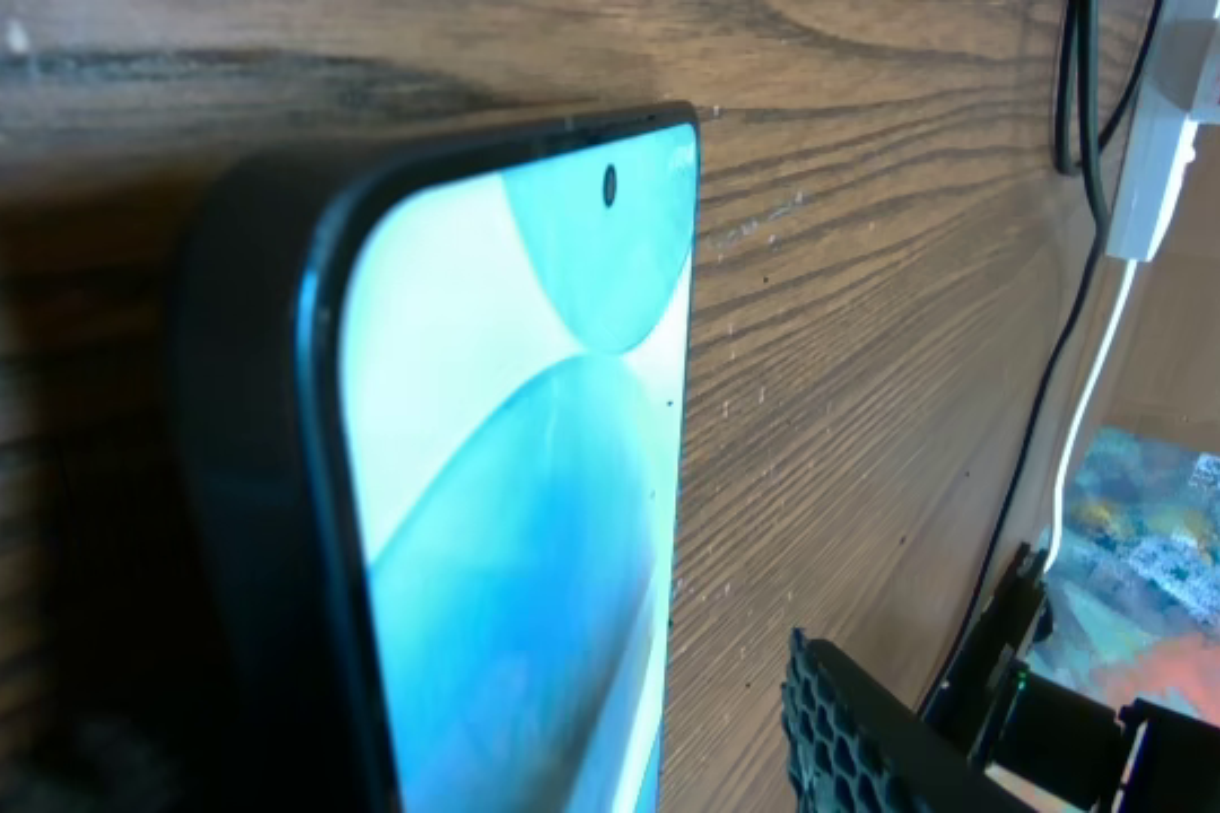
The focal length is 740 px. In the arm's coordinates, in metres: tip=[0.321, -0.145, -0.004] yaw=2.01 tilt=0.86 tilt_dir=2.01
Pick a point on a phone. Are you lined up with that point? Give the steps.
Phone: at (434, 290)
Where the gripper would land if lowered vertically: (538, 605)
Gap right in the picture ≈ -0.023 m
Gap up in the picture ≈ 0.056 m
Picture right, in the arm's axes = (cos(yaw), sin(yaw)) = (cos(2.01), sin(2.01)) = (-0.425, 0.905)
Picture up, in the arm's axes = (-sin(yaw), cos(yaw)) = (-0.905, -0.425)
Move = gap right × picture right + gap up × picture up = -0.023 × (-0.425, 0.905) + 0.056 × (-0.905, -0.425) = (-0.041, -0.045) m
New position = tip + move = (0.321, -0.145) + (-0.041, -0.045) = (0.280, -0.190) m
Length of the move = √((-0.041)² + (-0.045)²) = 0.061 m
Lined up (within 0.02 m)? 0.061 ≥ 0.02, so no
